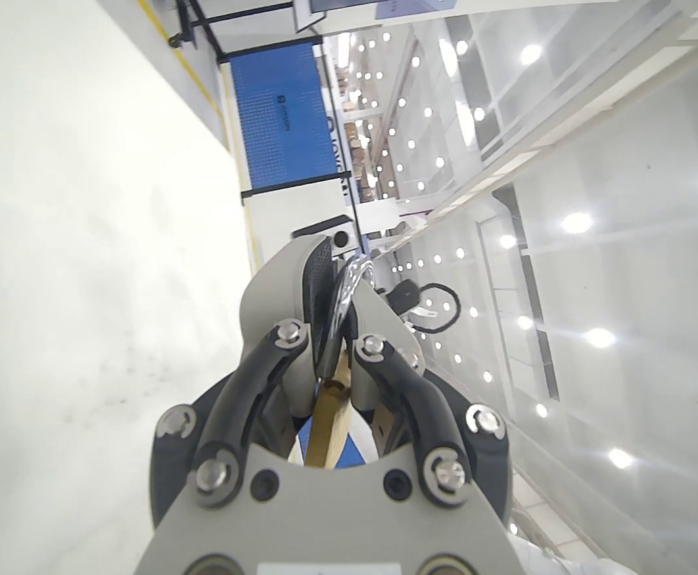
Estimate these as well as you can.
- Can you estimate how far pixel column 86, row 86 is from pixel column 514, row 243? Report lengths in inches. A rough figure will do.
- About 349 in, straight-line.
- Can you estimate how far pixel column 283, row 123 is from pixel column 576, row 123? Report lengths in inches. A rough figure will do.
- About 229 in, straight-line.
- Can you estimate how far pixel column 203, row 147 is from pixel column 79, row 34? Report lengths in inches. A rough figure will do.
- About 10 in, straight-line.
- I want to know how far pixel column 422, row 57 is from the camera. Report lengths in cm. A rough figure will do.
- Its depth is about 738 cm.
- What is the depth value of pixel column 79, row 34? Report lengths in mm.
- The depth is 221 mm.
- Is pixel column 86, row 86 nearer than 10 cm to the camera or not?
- No.
